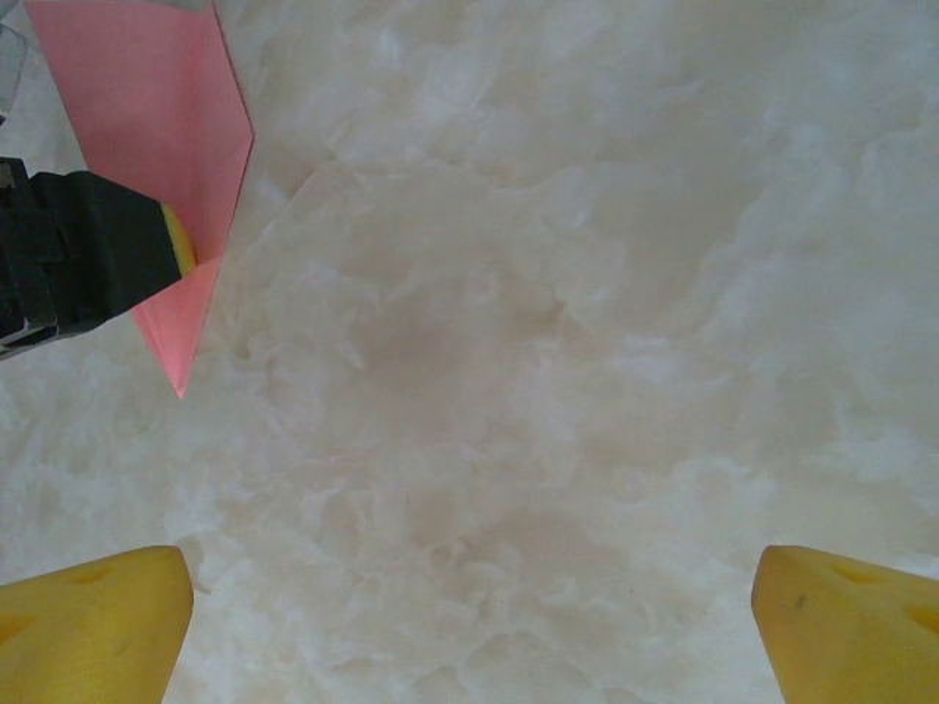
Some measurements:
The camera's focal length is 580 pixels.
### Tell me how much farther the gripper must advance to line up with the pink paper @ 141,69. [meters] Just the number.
0.313

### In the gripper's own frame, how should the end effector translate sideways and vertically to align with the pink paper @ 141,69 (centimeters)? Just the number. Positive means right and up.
[-19.5, 7.9]

